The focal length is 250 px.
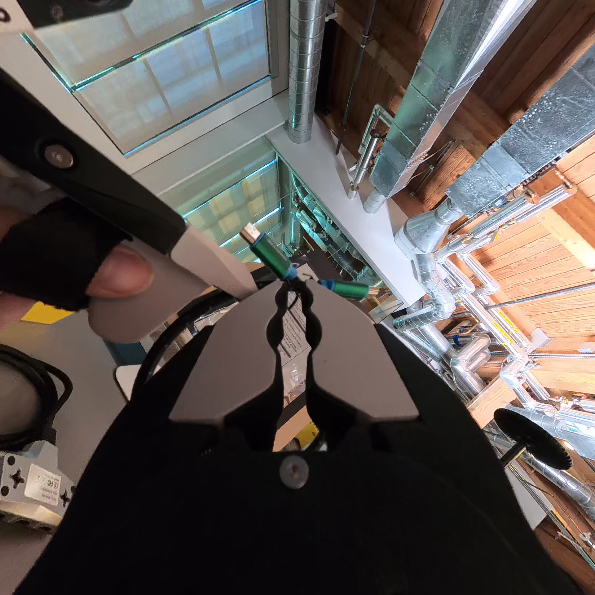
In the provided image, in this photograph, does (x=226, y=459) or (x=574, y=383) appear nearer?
(x=226, y=459)

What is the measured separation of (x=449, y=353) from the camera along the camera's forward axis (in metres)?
3.379

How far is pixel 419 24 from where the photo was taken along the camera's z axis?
6.950 ft

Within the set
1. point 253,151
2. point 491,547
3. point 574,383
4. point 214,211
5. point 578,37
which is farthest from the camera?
point 214,211

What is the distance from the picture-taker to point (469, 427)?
0.062 m

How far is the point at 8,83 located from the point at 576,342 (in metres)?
3.833

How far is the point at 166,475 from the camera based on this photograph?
0.163 feet

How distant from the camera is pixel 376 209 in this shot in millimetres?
3057

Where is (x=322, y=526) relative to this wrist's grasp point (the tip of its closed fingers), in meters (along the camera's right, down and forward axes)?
(0.006, 0.046, -0.102)

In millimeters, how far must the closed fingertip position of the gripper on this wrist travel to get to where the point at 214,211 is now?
5032

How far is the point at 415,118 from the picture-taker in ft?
6.152

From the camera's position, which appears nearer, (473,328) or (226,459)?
(226,459)

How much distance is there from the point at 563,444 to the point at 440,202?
3478 mm

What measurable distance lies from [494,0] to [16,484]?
2.181 meters

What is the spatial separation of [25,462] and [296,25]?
3200 mm

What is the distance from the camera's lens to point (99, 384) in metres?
0.393

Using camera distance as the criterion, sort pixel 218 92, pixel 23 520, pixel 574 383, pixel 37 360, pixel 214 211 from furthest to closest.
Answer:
pixel 214 211, pixel 218 92, pixel 574 383, pixel 37 360, pixel 23 520

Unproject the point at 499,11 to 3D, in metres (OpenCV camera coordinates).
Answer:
(0.968, -1.372, 1.195)

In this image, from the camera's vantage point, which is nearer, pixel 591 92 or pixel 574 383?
pixel 591 92

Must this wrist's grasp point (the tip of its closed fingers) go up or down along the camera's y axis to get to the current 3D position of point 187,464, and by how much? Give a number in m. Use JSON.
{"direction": "down", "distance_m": 0.041}

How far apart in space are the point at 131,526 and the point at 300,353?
0.469 meters

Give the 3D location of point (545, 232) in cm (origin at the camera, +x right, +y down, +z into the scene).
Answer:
(223.4, -58.8, 225.1)

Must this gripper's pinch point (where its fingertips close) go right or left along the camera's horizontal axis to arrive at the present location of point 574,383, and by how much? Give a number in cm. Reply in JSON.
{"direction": "right", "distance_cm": 250.9}

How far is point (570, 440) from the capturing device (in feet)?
7.617

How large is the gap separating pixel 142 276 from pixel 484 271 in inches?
126.22

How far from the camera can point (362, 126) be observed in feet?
10.771

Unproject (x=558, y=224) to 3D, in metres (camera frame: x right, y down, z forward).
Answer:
(1.955, -0.548, 1.867)
